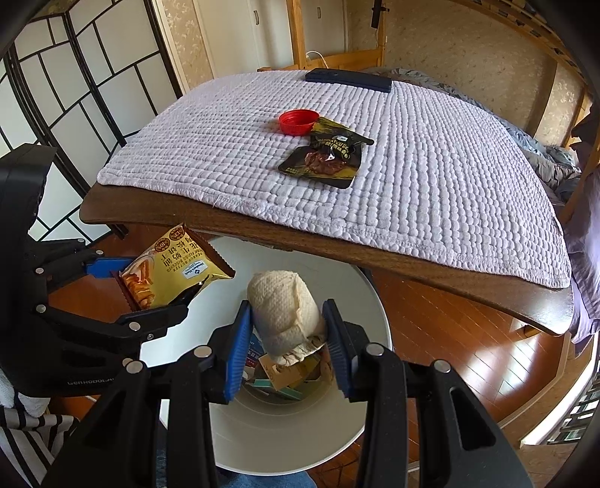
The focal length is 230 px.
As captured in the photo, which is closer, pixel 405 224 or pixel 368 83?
pixel 405 224

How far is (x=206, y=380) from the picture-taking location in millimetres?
65

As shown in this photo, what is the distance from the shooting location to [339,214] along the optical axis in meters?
0.171

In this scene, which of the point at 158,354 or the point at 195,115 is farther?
the point at 195,115

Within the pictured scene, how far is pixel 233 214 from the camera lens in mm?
190

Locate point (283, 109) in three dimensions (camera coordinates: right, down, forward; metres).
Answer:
(-0.007, -0.200, 0.277)

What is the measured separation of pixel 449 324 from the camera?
0.848 m

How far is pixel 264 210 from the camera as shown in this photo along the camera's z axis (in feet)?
0.592

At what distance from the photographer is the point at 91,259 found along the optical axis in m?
0.133

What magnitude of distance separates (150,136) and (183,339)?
1.074 feet

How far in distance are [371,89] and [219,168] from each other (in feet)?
0.994

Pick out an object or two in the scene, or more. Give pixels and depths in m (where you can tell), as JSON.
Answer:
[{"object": "lilac quilted mat", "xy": [412, 169], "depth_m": 0.194}, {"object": "bed", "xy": [543, 150]}, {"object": "wooden table", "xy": [336, 244], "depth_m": 0.163}, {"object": "red bottle cap", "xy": [299, 121], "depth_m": 0.242}, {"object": "dark flat case", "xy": [348, 79], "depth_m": 0.309}, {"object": "crumpled paper towel wad", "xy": [283, 311], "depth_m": 0.102}]

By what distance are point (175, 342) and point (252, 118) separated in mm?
317

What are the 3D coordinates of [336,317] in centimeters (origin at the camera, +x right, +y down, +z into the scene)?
(2.1, 2.9, 9.9)

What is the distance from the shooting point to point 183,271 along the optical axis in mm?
149

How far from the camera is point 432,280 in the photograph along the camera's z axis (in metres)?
0.141

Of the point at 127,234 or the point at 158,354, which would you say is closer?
the point at 158,354

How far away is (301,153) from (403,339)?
0.942m
